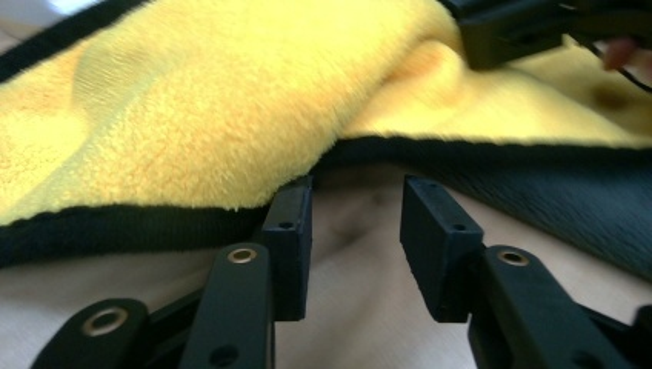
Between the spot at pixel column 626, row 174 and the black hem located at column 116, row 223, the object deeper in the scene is the spot at pixel column 626, row 174.
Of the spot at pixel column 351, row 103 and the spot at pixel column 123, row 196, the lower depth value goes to the spot at pixel column 123, row 196.
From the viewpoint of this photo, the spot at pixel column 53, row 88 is 130 mm away.
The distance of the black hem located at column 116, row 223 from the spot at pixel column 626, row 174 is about 210 mm.
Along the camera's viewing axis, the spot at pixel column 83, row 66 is 130 mm out.
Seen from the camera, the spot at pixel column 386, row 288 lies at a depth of 114 mm.
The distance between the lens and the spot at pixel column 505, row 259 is 66 mm.
